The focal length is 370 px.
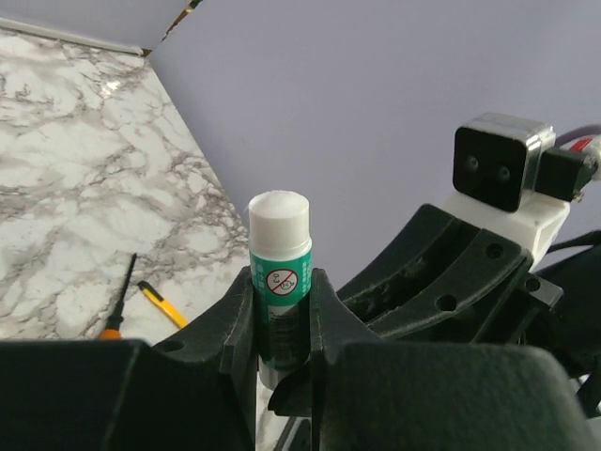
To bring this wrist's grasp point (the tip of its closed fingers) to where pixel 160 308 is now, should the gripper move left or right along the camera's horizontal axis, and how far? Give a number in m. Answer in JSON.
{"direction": "left", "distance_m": 0.189}

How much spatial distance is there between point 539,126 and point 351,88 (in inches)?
20.87

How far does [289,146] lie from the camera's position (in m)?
0.732

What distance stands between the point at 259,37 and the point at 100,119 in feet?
1.084

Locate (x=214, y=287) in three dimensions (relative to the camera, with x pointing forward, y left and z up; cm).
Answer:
(61.2, 14.8, -9.6)

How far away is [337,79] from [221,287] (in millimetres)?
426

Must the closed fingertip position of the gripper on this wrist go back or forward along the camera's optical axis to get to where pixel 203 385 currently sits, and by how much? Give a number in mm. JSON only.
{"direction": "back", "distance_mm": 103}

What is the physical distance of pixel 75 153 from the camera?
0.498 m

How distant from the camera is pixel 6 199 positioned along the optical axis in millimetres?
398

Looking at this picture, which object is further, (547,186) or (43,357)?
(547,186)

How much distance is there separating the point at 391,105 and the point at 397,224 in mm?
216

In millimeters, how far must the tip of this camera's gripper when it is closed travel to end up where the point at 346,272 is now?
626

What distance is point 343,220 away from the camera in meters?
0.738

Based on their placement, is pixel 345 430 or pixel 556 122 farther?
pixel 556 122

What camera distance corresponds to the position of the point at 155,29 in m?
0.729

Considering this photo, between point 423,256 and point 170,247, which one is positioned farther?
point 170,247

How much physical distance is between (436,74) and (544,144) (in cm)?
50.5

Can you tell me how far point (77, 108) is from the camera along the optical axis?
535 mm

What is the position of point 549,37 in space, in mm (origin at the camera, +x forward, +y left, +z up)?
(546, -370, 289)

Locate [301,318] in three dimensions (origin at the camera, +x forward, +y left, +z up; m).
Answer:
(0.092, 0.000, -0.022)

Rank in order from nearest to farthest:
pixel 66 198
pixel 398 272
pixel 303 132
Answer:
1. pixel 398 272
2. pixel 66 198
3. pixel 303 132

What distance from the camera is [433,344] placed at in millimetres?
32

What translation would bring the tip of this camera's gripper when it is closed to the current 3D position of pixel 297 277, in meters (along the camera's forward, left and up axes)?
(-0.037, -0.005, 0.004)

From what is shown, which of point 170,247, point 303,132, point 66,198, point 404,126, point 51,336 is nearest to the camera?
point 51,336

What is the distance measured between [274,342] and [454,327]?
0.314ft

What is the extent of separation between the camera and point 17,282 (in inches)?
14.62

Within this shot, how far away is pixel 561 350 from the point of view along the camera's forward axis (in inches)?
7.98
